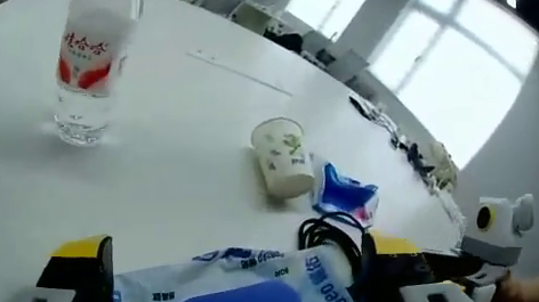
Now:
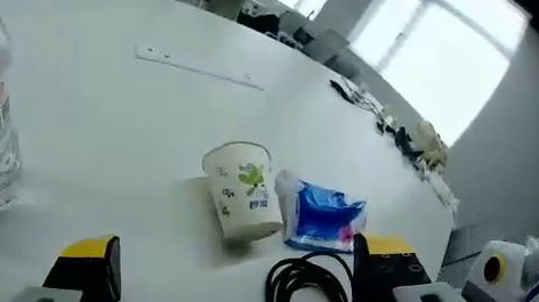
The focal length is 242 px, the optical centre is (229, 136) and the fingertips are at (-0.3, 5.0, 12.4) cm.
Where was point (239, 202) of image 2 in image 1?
[283, 159]
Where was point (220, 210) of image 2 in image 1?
[267, 167]
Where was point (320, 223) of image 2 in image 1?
[340, 200]
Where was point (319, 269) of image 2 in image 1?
[339, 231]
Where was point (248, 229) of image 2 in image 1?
[288, 183]
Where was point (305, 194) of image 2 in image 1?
[330, 170]
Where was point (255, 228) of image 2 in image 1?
[294, 181]
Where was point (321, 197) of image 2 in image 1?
[342, 178]
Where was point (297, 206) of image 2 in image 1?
[323, 179]
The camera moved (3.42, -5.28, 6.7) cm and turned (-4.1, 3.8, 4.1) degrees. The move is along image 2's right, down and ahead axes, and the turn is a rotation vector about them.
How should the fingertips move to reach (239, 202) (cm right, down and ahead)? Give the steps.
Same point in image 1: (283, 159)
Lens distortion: small
Corrected for the turn = (283, 159) rotated by (4.1, -3.8, -4.1) degrees = (267, 138)
Shift in y = 138 - 202 = -64 px
Pixels from centre = 138 - 136 = 2 px
Depth = (focal length * move down - pixels from centre * move ahead) / shift = (242 * (-5.28) - 2 * 6.7) / (-64) = (-1277.76 - 13.4) / (-64) = -1291.16 / (-64) = 20.2 cm
Right of the camera = (x - centre x) * depth / focal length = (239 - 229) * 20.2 / 242 = 0.8 cm
Down from the camera = (y - centre y) * depth / focal length = (202 - 136) * 20.2 / 242 = 5.5 cm
From the fingertips = (right, down, depth) - fingertips = (0.8, 5.5, 20.2) - (-0.3, 5.0, 12.4) = (1.1, 0.5, 7.8) cm
Would closing now pinch that exact spot? no
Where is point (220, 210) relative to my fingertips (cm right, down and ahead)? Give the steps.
Same point in image 1: (267, 167)
Lens distortion: small
Corrected for the turn = (267, 167) rotated by (4.1, -3.8, -4.1) degrees = (252, 147)
Shift in y = 147 - 210 = -63 px
Pixels from centre = 147 - 136 = 11 px
Depth = (focal length * move down - pixels from centre * move ahead) / shift = (242 * (-5.28) - 11 * 6.7) / (-63) = (-1277.76 - 73.7) / (-63) = -1351.46 / (-63) = 21.5 cm
Right of the camera ~ -0.8 cm
Down from the camera ~ 6.7 cm
From the fingertips = (right, down, depth) - fingertips = (-0.8, 6.7, 21.5) - (-0.3, 5.0, 12.4) = (-0.5, 1.7, 9.1) cm
Would closing now pinch that exact spot? no
